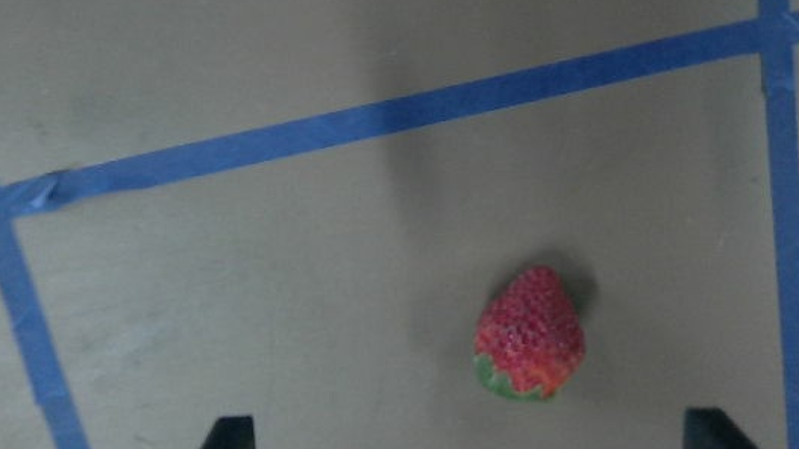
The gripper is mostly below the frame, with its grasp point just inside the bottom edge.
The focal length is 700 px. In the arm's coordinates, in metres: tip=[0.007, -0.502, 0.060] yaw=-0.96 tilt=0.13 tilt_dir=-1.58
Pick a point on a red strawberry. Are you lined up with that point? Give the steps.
Red strawberry: at (528, 343)
Where the gripper would land: (431, 325)
Error right in the image ≈ 0.024 m
Error up in the image ≈ 0.003 m
Image right, in the arm's axes = (cos(yaw), sin(yaw)) = (cos(-0.96), sin(-0.96)) = (0.574, -0.819)
Image up, in the arm's axes = (-sin(yaw), cos(yaw)) = (0.819, 0.574)
Move = error right × image right + error up × image up = 0.024 × (0.574, -0.819) + 0.003 × (0.819, 0.574) = (0.016, -0.018) m
Target = tip + move = (0.007, -0.502) + (0.016, -0.018) = (0.023, -0.520) m
Distance to move = √(0.016² + (-0.018)²) = 0.024 m
Lined up (within 0.02 m)? 0.024 ≥ 0.02, so no
